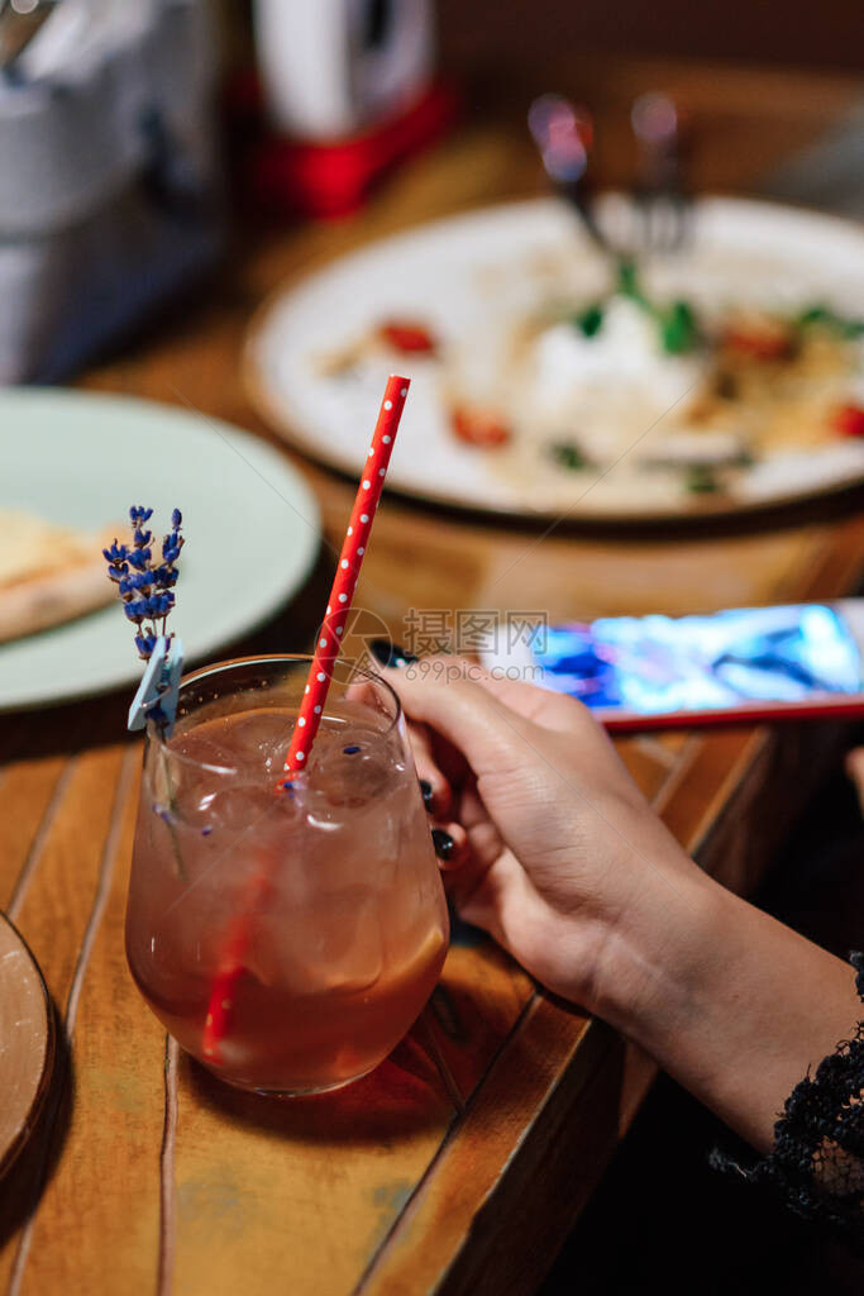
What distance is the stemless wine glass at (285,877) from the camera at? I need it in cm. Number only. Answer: 51.5
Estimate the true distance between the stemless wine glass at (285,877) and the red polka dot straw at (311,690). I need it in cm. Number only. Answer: 4.9
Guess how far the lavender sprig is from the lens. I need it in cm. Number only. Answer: 49.1
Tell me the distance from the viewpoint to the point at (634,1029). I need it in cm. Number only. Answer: 58.5
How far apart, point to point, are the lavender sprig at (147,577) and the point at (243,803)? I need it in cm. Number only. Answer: 6.8
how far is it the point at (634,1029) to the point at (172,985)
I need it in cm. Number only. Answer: 14.2
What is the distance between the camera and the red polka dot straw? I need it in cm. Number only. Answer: 52.0
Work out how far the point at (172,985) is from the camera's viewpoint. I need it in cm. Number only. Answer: 52.9
